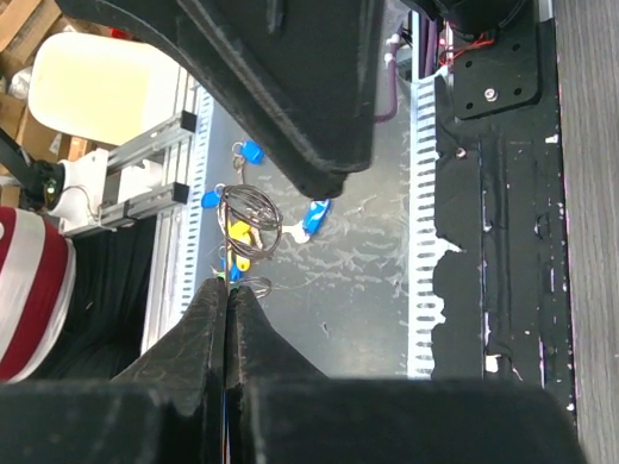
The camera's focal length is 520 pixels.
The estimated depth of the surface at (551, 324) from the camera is 39 centimetres.
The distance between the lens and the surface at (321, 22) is 12 centimetres.
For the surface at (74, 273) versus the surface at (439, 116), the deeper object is the surface at (74, 273).
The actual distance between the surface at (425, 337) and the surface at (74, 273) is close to 74 centimetres.
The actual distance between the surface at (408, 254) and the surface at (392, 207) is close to 5 centimetres.
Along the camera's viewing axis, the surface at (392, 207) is 51 centimetres out.
